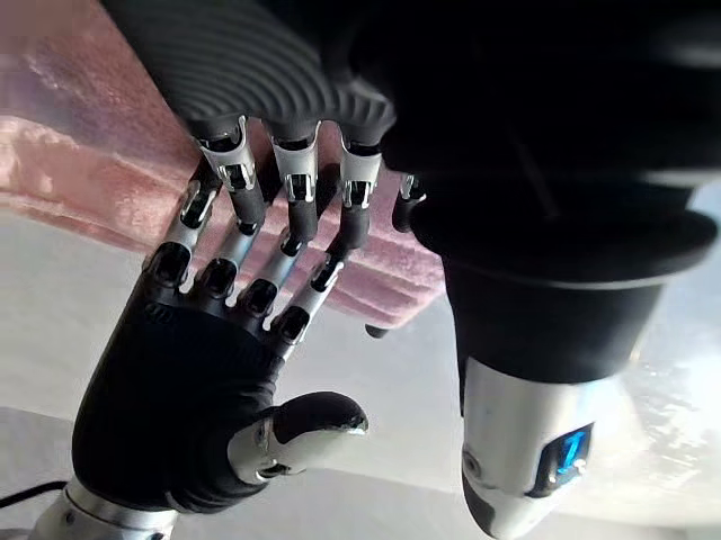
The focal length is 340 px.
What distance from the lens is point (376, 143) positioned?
0.132 meters

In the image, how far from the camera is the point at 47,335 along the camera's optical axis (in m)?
0.436

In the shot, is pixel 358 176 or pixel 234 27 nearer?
pixel 234 27

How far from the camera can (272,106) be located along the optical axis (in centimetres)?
7.7

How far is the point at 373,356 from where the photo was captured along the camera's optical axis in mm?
456

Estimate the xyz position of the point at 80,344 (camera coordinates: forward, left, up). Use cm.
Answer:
(45.1, 38.3, -8.4)

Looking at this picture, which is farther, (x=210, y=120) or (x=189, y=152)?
(x=189, y=152)

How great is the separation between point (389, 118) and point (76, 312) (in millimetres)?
469

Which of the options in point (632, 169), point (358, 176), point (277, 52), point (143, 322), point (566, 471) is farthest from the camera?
point (358, 176)

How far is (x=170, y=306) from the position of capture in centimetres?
12.6

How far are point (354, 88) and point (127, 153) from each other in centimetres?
18.0

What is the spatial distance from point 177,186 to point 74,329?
0.360 metres

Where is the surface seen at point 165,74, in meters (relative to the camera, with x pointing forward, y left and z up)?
(0.072, 0.043, 0.044)

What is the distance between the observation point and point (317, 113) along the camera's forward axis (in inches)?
2.93

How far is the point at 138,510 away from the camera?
0.102 m

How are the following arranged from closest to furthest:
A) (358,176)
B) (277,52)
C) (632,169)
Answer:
(632,169) → (277,52) → (358,176)

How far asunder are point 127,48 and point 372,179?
12.1 cm

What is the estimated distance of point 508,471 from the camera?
93 millimetres

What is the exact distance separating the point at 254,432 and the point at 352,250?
10.8cm

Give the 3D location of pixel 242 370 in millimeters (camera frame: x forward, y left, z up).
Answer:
(121, 45, -32)

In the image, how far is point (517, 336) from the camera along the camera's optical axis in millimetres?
73

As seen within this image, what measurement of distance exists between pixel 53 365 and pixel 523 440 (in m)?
0.667

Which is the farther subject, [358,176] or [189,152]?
[189,152]
